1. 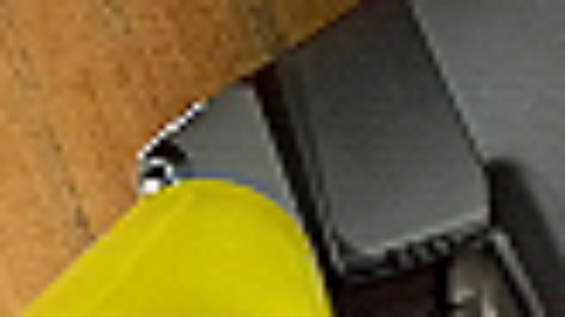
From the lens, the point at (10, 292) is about 1537mm away.
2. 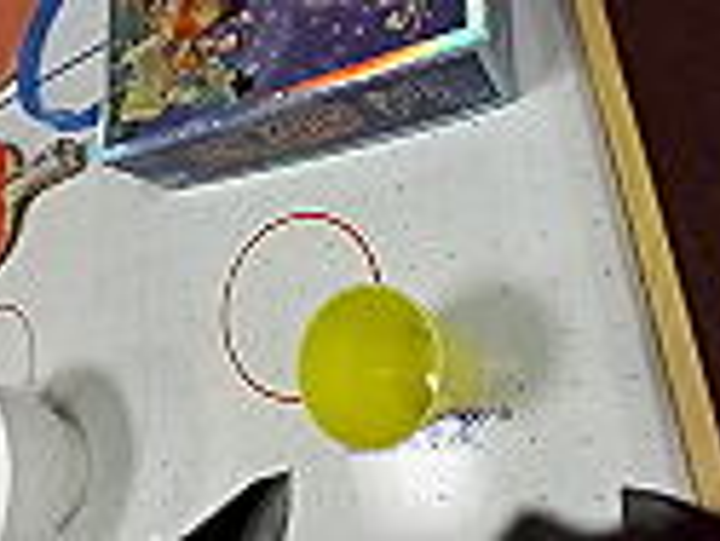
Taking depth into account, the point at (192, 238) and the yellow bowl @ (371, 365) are 195mm apart.
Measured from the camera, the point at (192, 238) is 401mm away.
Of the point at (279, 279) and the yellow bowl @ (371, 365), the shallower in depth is the yellow bowl @ (371, 365).
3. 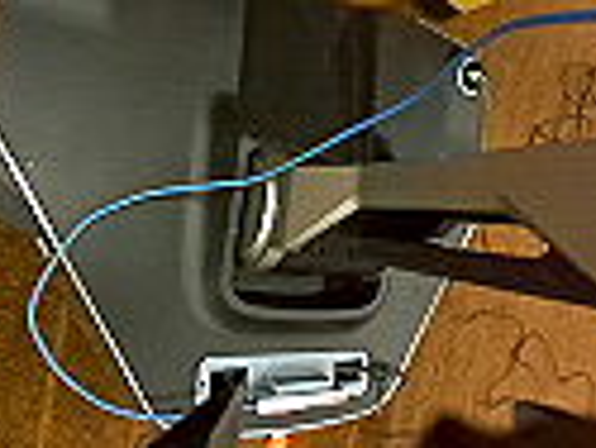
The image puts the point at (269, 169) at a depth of 407mm.
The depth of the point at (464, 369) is 1131mm.
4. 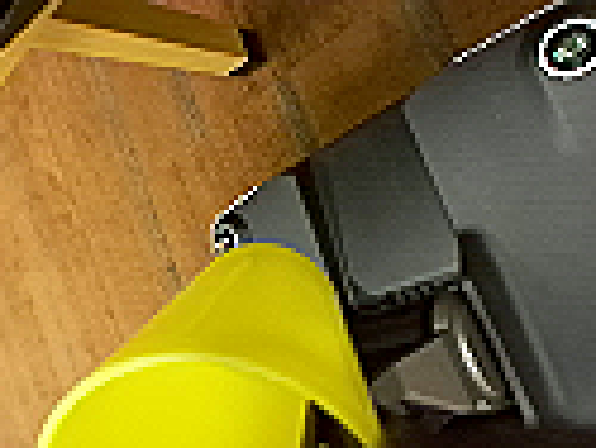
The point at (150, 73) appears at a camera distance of 1205mm.
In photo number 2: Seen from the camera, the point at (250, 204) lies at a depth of 377mm.
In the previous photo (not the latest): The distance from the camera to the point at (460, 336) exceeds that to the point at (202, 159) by 674mm.
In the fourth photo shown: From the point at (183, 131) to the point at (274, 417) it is 1112mm.
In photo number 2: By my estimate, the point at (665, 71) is 943mm from the camera.
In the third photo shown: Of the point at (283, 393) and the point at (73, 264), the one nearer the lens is the point at (73, 264).
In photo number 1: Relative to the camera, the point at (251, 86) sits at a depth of 671mm.
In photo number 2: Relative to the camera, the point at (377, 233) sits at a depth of 319mm.
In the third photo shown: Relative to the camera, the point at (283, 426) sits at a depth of 495mm.
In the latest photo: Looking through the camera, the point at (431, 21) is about 754mm away.
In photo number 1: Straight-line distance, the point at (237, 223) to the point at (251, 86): 530mm.
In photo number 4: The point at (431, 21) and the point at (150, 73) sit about 793mm from each other.
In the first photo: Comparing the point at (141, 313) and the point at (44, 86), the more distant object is the point at (44, 86).
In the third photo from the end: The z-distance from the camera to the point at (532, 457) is 250mm.
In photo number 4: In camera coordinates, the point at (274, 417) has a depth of 147mm.
